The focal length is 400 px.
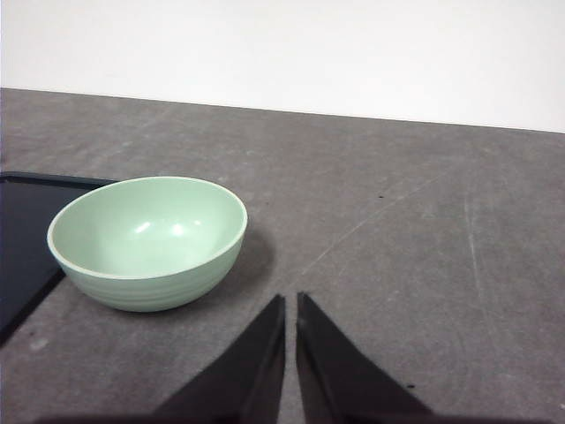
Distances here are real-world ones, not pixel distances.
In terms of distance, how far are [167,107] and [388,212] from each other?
1.498 ft

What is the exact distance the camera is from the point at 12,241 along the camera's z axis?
34.8 centimetres

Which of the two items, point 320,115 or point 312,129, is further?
point 320,115

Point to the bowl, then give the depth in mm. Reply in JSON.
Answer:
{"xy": [150, 238], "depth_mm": 357}

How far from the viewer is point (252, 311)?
29.6 cm

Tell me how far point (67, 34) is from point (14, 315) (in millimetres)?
589

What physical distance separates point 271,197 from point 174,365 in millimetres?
229

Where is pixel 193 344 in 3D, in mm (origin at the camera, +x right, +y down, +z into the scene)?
(-64, 89, 267)

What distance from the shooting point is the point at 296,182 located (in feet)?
1.570

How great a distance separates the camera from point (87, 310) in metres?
0.289

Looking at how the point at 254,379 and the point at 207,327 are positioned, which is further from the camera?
the point at 207,327

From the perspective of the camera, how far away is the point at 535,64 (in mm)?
652

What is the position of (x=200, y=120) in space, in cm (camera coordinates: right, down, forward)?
(-14.5, -14.7, 64.8)

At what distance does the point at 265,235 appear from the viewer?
15.04 inches

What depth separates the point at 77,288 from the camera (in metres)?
0.308

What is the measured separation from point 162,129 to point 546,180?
0.539 metres

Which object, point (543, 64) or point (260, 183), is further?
point (543, 64)

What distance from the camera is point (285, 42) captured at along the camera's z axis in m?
0.665
